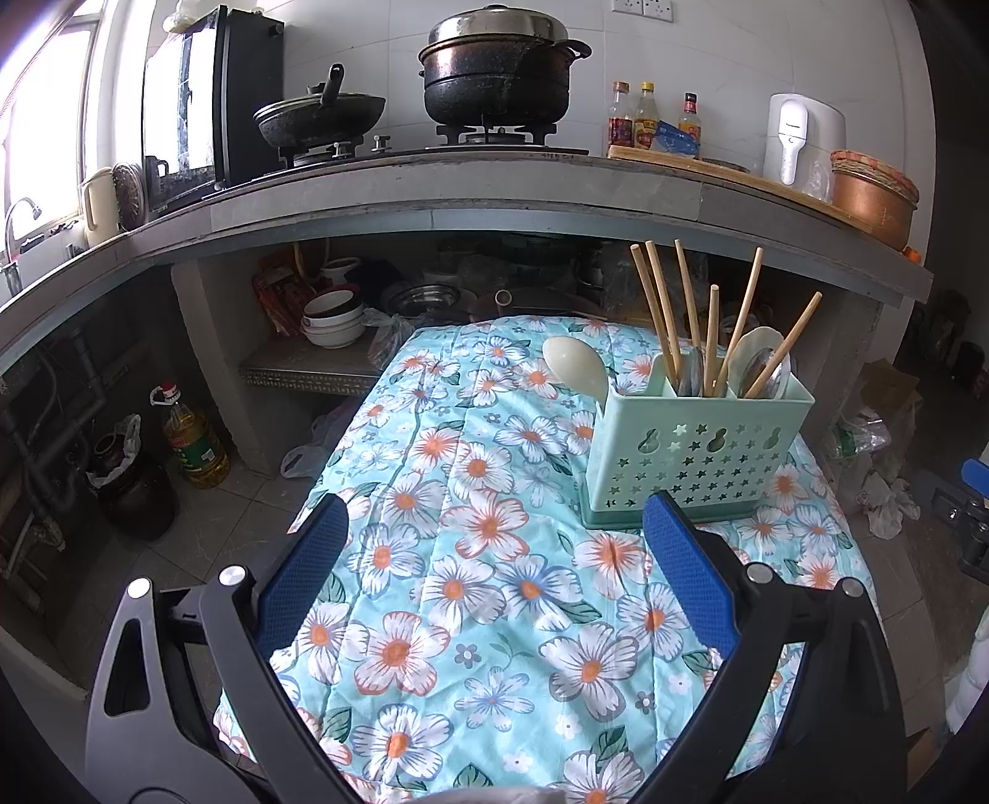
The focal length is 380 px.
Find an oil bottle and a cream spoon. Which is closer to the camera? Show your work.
Oil bottle: at (192, 433), depth ≈ 84.3 cm
Cream spoon: at (575, 372), depth ≈ 28.6 cm
Compare the depths: 28.6 < 84.3
Answer: cream spoon
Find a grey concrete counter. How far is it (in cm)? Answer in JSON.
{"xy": [495, 186], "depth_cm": 45.1}
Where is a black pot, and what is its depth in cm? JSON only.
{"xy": [495, 68], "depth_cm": 45.1}
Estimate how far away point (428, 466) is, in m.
0.359
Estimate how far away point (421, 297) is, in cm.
88.2
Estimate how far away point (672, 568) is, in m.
0.090
